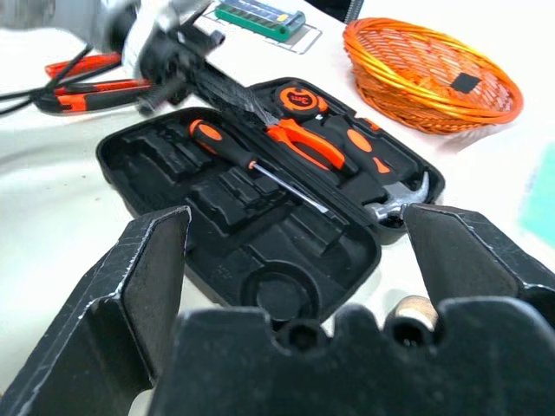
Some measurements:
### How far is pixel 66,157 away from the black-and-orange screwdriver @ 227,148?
roughly 143 mm

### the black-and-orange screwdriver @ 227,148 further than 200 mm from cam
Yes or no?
yes

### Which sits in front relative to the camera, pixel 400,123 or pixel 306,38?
pixel 400,123

